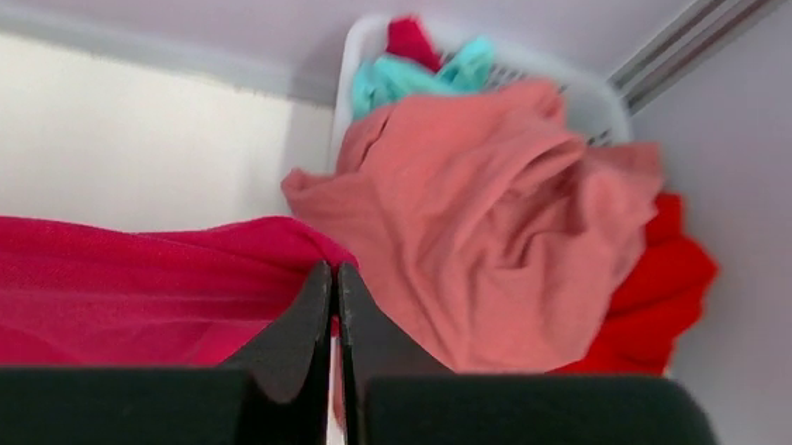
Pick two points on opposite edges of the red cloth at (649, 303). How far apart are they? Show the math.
Physical size: about 5.0 cm
Edges: (620, 286), (688, 326)
Apparent size = sqrt((688 - 620)^2 + (326 - 286)^2) = 79 px
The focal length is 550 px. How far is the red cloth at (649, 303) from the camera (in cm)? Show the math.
Distance = focal length * physical size / apparent size = 550 * 5.0 / 79 = 34.8 cm
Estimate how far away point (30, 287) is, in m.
0.158
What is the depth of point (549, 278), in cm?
34.4
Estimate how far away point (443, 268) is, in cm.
31.2
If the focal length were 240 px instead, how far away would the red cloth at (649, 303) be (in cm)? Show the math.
Distance = focal length * physical size / apparent size = 240 * 5.0 / 79 = 15.2 cm
